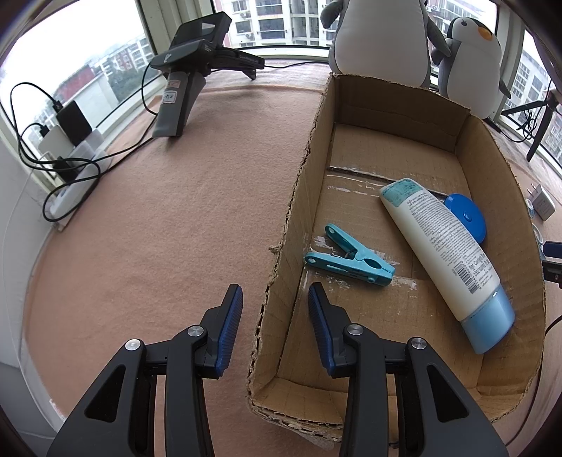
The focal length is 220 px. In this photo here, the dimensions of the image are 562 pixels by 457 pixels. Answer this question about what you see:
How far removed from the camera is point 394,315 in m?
0.120

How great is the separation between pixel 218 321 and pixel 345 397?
0.299 ft

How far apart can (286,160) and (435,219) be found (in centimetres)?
14.4

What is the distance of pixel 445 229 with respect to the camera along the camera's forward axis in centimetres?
11.5

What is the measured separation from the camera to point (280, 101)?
27.1 centimetres

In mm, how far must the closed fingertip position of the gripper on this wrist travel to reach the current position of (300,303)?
16

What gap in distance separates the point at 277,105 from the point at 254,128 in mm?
67

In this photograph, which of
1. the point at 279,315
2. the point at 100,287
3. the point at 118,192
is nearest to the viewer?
the point at 279,315

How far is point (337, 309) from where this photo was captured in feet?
0.308

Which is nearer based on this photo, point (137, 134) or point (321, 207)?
point (321, 207)

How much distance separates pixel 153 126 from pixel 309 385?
0.397 meters

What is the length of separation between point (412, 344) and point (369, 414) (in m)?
0.037

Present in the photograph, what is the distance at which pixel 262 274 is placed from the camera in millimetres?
148

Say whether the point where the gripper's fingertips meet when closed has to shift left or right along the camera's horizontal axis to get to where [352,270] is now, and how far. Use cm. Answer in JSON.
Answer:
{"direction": "right", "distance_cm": 4.7}

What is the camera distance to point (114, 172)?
23.5 cm

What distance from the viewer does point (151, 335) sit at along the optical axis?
0.130 metres

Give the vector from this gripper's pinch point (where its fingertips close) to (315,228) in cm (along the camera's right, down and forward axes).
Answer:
(2.9, -4.2, 2.7)

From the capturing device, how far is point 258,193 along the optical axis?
0.183m

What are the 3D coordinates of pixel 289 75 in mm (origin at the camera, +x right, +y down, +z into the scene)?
(23, -310, 326)

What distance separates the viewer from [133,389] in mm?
46

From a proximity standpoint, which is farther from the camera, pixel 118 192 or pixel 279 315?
pixel 118 192

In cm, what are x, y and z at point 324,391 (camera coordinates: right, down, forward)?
(2.9, 9.5, 10.9)

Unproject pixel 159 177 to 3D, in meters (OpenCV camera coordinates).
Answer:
(-0.132, -0.069, 0.211)

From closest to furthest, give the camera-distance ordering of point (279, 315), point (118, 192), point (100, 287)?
point (279, 315), point (100, 287), point (118, 192)

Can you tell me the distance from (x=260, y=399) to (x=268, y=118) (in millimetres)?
283

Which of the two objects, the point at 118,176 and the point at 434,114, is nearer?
the point at 434,114

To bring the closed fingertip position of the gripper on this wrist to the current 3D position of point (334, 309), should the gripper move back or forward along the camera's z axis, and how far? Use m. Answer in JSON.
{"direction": "back", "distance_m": 0.037}
